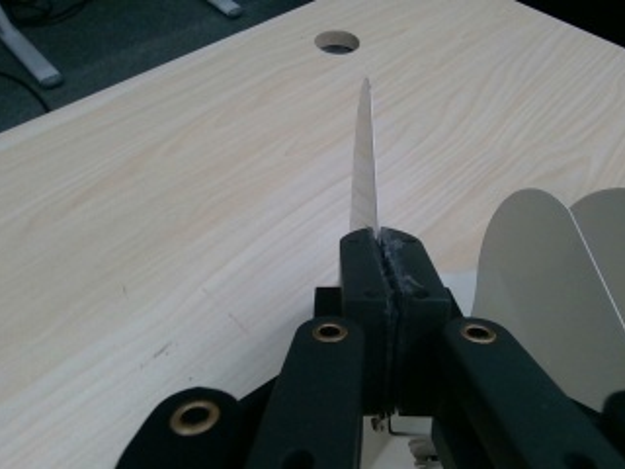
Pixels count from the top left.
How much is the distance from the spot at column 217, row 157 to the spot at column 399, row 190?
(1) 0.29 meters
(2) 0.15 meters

(2)

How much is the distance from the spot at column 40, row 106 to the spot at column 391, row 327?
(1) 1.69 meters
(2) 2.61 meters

(1)

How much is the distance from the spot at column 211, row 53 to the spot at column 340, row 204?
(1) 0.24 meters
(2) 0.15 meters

(1)

